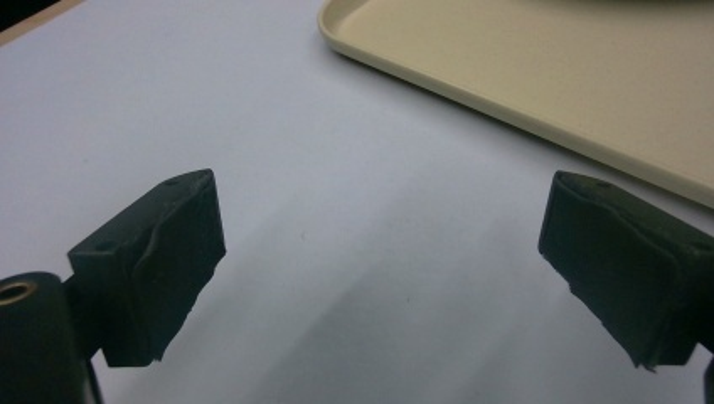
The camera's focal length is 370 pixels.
**Which is closer: point (408, 90), point (165, 221)?**
point (165, 221)

**Between point (310, 36) and point (273, 241), which is at greater depth?**
point (310, 36)

**Is the gap between the camera and point (266, 362) smaller than 5 cm?**
no

**Where along the depth axis is point (346, 288), counting from the camera in centimeters? Digits only.**
13.1

**Is it more than 5 cm from the camera to point (263, 308)?**
yes

